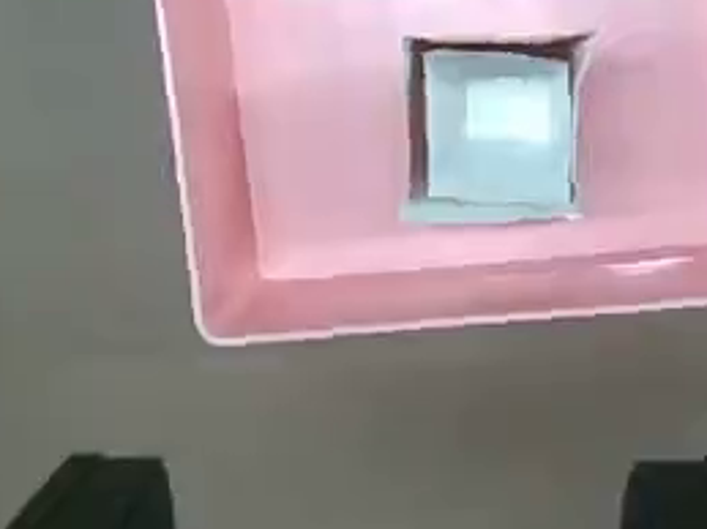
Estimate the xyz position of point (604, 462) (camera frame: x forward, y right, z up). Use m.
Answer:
(0.658, 0.157, -0.122)

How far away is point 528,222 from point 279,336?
169 millimetres

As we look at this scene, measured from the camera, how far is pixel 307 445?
68.5cm

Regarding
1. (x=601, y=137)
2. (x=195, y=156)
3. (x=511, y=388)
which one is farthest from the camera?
(x=511, y=388)

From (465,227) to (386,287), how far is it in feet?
0.207

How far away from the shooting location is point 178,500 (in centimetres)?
70.6

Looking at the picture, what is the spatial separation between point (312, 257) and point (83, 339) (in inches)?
6.13

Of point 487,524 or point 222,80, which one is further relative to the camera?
point 487,524

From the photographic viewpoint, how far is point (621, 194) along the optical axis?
62.2 centimetres

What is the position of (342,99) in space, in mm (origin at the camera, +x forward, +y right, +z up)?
(635, -6, 100)

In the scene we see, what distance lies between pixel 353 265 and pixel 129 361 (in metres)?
0.155

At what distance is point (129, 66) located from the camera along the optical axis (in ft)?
2.137

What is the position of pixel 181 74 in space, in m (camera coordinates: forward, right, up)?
(0.560, -0.089, 0.100)

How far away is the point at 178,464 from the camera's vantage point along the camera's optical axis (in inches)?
27.56

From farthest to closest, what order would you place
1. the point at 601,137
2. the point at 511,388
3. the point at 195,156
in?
the point at 511,388, the point at 601,137, the point at 195,156

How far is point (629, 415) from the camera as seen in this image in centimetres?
64.9

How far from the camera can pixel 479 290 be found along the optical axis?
1.938 feet

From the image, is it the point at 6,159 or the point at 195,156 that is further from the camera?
the point at 6,159

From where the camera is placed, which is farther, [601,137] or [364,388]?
[364,388]

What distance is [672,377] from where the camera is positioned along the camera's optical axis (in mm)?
640

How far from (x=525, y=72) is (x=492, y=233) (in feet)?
0.569

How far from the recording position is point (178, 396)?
0.691 meters
